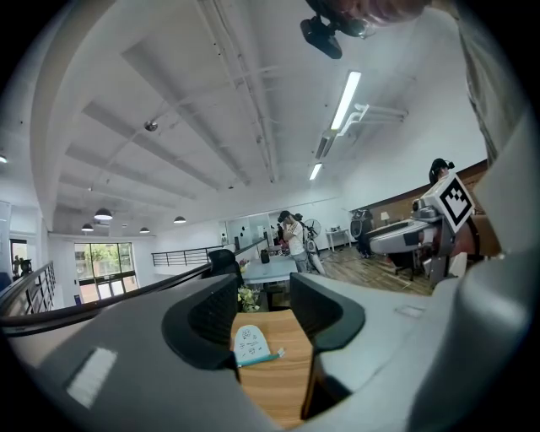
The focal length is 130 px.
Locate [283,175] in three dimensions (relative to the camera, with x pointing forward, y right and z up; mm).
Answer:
(5392, 755, 1632)

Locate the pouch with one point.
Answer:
(250,342)

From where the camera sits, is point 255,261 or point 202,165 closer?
point 255,261

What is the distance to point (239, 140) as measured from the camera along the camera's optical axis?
3033 mm

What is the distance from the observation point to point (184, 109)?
1.715 metres

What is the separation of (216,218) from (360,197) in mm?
5858

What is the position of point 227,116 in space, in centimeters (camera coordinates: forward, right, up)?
(219.2, -80.6, 201.0)

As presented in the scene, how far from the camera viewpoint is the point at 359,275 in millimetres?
2168

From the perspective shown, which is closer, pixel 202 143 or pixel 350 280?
pixel 350 280

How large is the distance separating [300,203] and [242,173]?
2.720 metres

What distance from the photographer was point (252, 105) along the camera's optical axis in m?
1.771

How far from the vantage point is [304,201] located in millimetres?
5291

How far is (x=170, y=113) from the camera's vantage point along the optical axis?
1686mm

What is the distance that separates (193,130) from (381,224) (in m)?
5.140

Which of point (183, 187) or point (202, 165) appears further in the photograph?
point (183, 187)

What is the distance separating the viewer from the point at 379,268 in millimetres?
2088

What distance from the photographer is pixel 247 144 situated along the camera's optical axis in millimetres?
3239

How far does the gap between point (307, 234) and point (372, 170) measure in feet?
10.204
